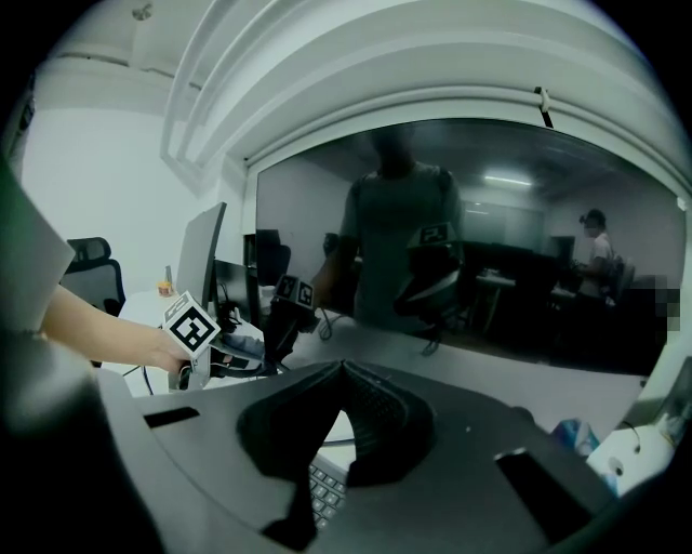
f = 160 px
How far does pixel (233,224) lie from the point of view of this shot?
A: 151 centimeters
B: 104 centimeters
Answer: B
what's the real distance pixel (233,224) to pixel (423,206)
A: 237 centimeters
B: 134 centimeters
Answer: B
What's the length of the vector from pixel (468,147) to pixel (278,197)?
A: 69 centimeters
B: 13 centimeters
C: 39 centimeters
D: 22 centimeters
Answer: D
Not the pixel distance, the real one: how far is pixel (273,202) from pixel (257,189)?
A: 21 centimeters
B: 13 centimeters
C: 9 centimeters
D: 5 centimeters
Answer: D
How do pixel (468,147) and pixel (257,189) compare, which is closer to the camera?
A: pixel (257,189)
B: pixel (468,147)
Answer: B
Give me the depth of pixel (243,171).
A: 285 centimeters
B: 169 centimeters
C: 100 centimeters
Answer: C
